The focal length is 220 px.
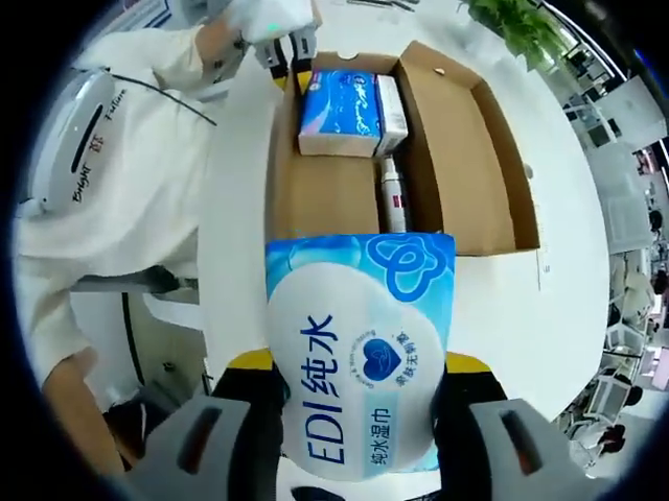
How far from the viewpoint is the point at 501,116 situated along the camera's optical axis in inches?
9.05

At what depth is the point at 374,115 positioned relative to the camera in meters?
0.237

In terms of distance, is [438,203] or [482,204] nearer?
[438,203]

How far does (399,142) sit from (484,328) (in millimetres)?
298

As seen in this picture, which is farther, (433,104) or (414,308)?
(433,104)

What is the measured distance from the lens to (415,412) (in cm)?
6.8

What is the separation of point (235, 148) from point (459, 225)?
31.8 cm

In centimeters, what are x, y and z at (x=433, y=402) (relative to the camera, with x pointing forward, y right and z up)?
(6.9, 3.2, -5.9)

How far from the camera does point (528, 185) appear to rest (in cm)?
21.8

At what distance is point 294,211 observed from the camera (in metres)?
0.264

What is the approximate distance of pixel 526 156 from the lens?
34.4 centimetres

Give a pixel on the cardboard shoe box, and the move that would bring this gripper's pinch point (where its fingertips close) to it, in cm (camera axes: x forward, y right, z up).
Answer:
[450,157], offset (8.4, 9.8, 16.5)

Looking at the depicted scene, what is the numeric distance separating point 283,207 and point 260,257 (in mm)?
79

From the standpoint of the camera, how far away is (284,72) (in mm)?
207

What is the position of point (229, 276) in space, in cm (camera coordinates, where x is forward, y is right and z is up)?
(25.2, -15.9, -2.7)

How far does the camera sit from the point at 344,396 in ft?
0.240

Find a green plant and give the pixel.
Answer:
(517, 26)

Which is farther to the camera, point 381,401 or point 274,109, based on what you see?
point 274,109

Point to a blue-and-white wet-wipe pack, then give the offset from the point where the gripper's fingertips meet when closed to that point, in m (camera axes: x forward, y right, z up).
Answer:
[361,355], offset (-0.053, -0.008, 0.018)

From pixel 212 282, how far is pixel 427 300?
27.4 centimetres
